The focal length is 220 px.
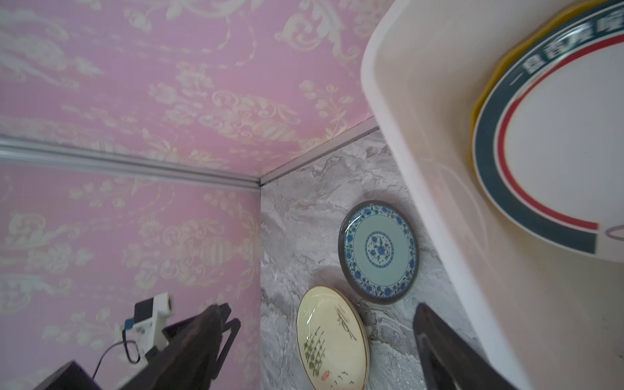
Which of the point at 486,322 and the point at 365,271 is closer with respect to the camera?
the point at 486,322

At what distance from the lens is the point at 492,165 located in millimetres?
218

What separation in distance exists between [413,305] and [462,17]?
322 mm

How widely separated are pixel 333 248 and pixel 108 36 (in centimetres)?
43.4

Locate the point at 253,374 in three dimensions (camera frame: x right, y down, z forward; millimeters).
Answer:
(-174, 503, 687)

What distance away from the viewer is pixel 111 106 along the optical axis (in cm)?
37.0

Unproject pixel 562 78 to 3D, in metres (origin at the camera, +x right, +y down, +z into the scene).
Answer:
(0.222, -0.097, 0.192)

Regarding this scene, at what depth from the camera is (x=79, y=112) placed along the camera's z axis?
38.5 cm

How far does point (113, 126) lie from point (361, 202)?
48.4 cm

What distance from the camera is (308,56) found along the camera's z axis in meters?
0.287

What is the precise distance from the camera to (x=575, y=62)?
0.609ft

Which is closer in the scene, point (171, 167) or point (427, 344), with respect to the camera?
point (427, 344)

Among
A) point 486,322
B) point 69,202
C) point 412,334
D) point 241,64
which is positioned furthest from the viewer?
point 69,202

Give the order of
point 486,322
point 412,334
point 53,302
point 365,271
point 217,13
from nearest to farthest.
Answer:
point 486,322
point 217,13
point 412,334
point 365,271
point 53,302

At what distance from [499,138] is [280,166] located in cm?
53.3

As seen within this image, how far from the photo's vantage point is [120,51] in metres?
0.271

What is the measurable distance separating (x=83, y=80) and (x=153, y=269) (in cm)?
42.6

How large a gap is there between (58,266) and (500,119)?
78.7 centimetres

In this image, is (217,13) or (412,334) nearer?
(217,13)

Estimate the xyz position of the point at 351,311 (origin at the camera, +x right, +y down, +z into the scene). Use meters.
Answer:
(0.065, 0.178, 0.371)

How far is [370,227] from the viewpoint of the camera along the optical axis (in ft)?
1.267

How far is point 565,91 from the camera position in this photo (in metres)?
0.191

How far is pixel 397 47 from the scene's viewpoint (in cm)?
18.9
